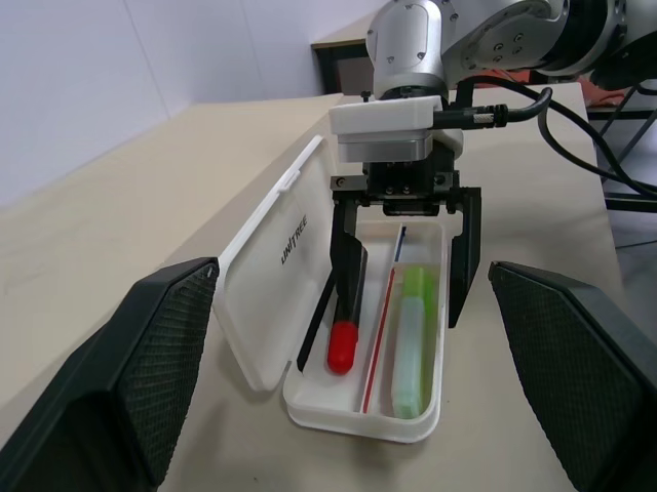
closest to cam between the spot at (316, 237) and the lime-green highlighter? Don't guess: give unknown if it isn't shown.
lime-green highlighter

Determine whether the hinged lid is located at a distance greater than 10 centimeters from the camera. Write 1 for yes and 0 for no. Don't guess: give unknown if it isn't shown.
1

